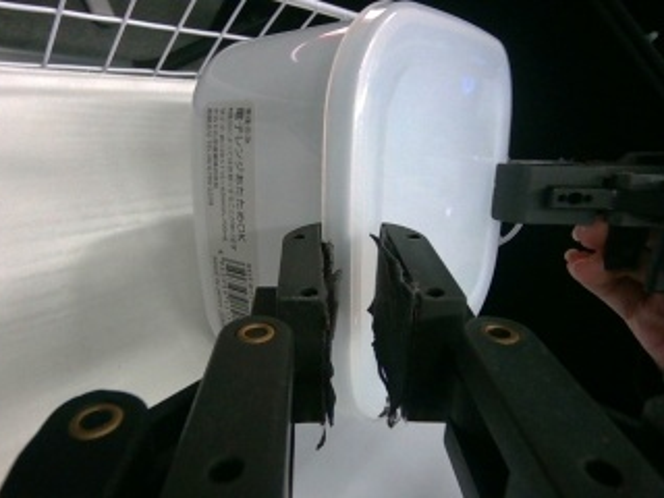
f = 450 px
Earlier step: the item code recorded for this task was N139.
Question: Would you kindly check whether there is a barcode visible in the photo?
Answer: Yes, there is a barcode visible on the container's label.

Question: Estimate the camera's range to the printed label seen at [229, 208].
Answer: 16.0 centimeters

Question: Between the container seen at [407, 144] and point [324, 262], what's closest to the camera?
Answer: point [324, 262]

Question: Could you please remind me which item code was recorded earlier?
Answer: The item code recorded earlier was N139.

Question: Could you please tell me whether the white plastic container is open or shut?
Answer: The white plastic container is shut, with its lid on.

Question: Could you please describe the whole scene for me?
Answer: A white plastic container with a lid and a label in Japanese appears sideways in the view, with dark gripper jaws in front of it. White wire mesh is visible at the top left, over a pale surface. On the right, there is another dark mechanical part with a person's fingers near it against a dark background.

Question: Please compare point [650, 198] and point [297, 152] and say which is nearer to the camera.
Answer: point [297, 152]

